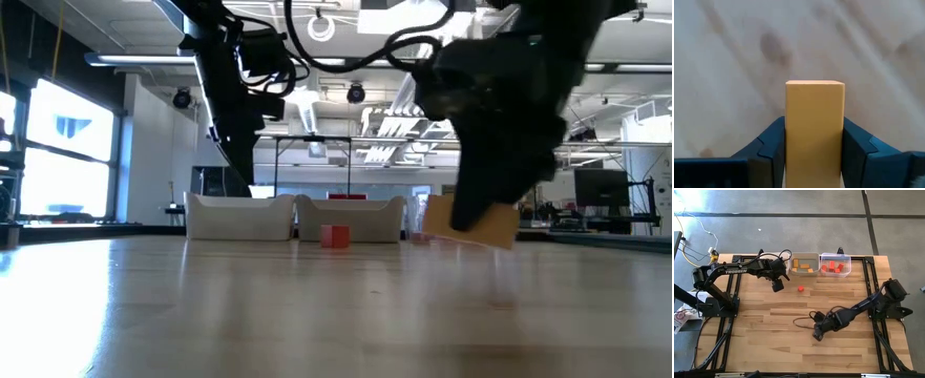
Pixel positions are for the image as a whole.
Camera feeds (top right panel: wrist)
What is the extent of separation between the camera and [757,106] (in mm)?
141

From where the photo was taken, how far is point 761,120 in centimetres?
14.0

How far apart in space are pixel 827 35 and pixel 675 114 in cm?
15.5

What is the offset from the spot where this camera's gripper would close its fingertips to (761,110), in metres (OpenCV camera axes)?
(-0.038, -0.006, 0.030)

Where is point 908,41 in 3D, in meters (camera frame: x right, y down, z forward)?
(0.078, -0.037, 0.124)

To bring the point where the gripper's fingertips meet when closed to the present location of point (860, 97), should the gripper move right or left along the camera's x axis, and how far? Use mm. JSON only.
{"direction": "right", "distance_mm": 39}

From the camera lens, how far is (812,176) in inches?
3.40

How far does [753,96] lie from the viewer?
142 mm

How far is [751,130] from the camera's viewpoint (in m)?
0.141

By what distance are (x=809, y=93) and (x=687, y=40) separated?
14.1cm

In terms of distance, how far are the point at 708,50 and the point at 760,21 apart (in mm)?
55

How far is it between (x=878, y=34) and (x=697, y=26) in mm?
157

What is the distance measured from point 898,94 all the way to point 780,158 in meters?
0.097

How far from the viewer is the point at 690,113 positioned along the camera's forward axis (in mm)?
151

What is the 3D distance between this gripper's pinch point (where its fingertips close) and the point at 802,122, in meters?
0.026

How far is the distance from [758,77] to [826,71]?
5.6 cm

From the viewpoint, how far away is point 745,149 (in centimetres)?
6.5

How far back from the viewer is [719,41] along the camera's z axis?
149mm

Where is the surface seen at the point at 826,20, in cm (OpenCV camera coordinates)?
(2.1, -5.8, 13.4)

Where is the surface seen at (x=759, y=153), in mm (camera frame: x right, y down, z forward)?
(-15, 22, 61)

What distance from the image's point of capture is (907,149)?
4.75 inches

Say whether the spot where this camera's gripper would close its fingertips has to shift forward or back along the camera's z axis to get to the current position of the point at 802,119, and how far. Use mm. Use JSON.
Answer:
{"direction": "back", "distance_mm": 25}
